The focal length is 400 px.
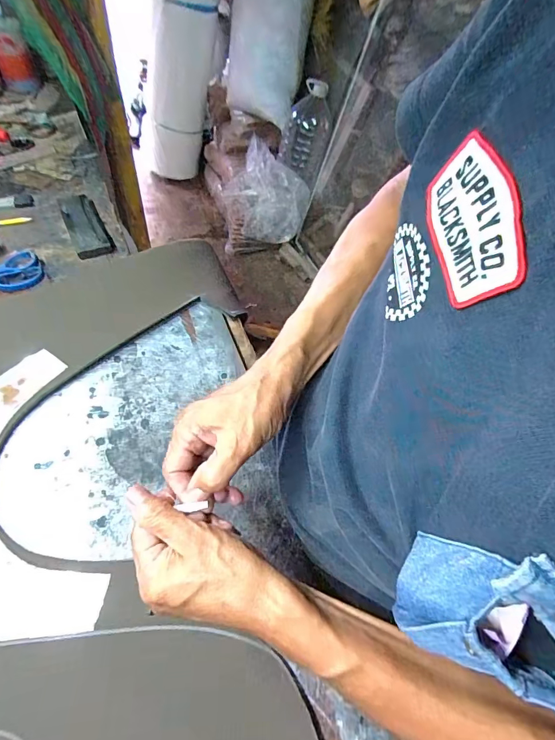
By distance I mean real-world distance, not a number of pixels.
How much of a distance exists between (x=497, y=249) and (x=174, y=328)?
413 mm

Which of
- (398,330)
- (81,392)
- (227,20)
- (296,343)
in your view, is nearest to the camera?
(398,330)

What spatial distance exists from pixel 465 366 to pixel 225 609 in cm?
20.6

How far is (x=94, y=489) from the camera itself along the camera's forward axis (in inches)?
16.46

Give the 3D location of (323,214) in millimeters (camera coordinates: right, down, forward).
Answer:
(211, -723, 1814)

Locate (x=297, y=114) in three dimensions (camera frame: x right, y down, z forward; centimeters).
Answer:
(7.9, -101.5, 153.8)

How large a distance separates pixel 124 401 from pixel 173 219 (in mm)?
1651

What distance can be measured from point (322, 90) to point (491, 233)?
168.8 cm

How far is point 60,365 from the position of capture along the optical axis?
474mm

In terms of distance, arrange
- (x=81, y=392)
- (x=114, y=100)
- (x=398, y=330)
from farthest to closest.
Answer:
(x=114, y=100) > (x=81, y=392) > (x=398, y=330)

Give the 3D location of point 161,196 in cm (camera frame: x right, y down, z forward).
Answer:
(-60.2, -90.4, 200.3)

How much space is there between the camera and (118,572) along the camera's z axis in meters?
0.381

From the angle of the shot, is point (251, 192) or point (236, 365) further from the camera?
point (251, 192)

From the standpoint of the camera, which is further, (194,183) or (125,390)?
(194,183)

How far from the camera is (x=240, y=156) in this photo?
181.9 cm

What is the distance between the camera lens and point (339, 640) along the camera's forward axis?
0.826 ft

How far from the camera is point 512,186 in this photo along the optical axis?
0.569ft

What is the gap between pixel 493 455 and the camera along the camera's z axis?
0.621ft

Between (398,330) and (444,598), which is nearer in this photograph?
(444,598)

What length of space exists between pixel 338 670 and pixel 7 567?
313mm

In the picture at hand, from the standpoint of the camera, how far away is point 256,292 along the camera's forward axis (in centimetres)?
176.6

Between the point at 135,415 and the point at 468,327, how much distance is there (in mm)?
379

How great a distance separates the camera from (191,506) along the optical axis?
0.986 ft
